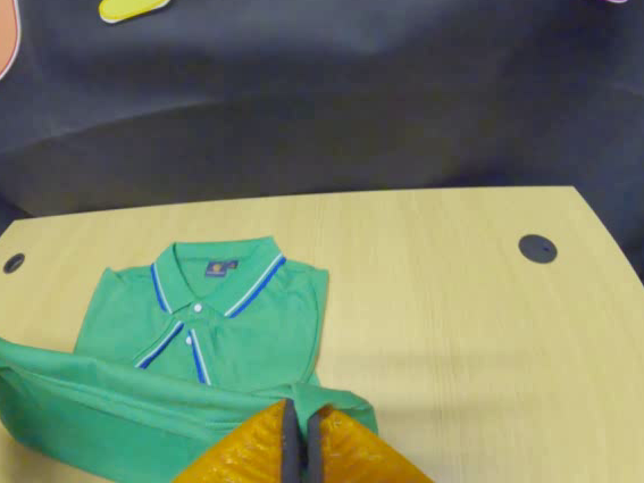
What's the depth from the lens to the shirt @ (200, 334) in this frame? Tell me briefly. It's about 366 millimetres away.
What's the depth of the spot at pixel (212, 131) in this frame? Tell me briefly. It's about 472 millimetres away.
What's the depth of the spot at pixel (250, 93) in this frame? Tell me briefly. It's about 429 millimetres away.
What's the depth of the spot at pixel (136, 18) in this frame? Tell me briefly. It's about 345 millimetres away.
